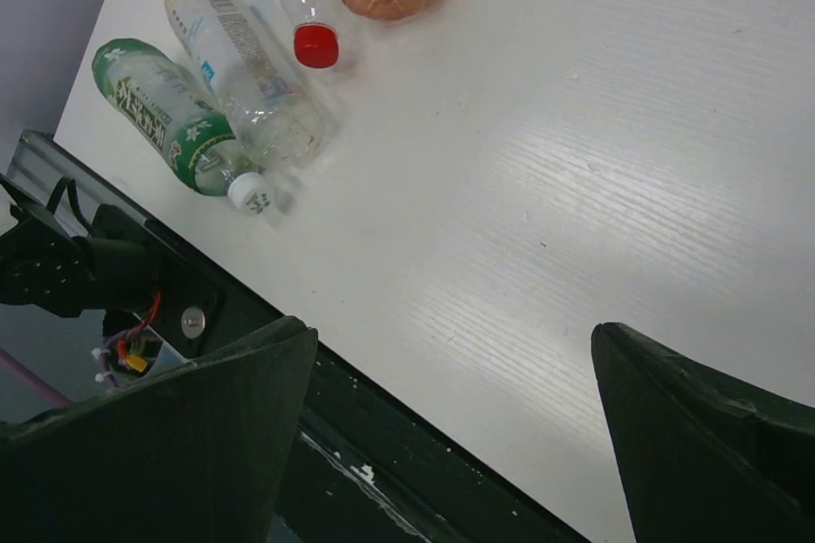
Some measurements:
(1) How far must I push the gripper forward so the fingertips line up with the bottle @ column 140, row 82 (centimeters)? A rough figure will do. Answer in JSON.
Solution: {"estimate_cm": 29}
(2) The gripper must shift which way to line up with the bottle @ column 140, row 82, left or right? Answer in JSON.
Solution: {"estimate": "left"}
